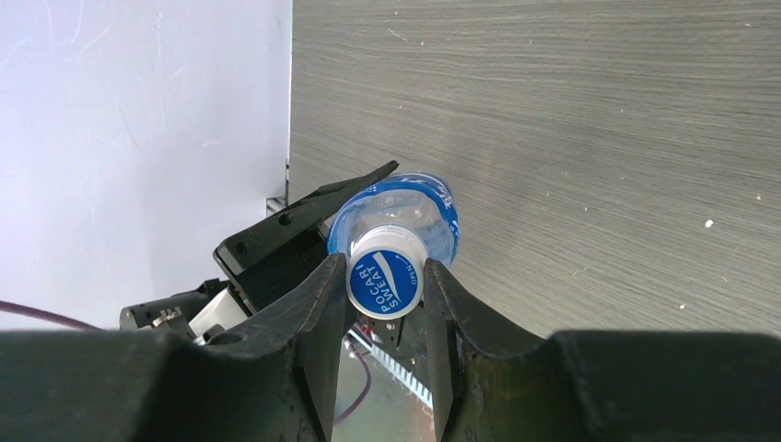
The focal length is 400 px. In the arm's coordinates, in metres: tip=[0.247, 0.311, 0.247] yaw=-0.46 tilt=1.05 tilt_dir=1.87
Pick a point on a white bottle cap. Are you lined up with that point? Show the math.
White bottle cap: at (386, 262)
Going straight down, the gripper lands at: (384, 267)
Offset right in the picture ≈ 0.007 m
Offset up in the picture ≈ 0.004 m
Picture right, in the arm's axes = (cos(yaw), sin(yaw)) = (cos(-0.46), sin(-0.46)) = (0.896, -0.444)
Picture up, in the arm's axes = (-sin(yaw), cos(yaw)) = (0.444, 0.896)
Move = offset right * picture right + offset up * picture up = 0.007 * (0.896, -0.444) + 0.004 * (0.444, 0.896) = (0.008, 0.000) m
Goal = tip + move = (0.247, 0.311) + (0.008, 0.000) = (0.255, 0.311) m
Distance to move = sqrt(0.008^2 + 0.000^2) = 0.008 m
Lined up (within 0.02 m)? 0.008 < 0.02, so yes
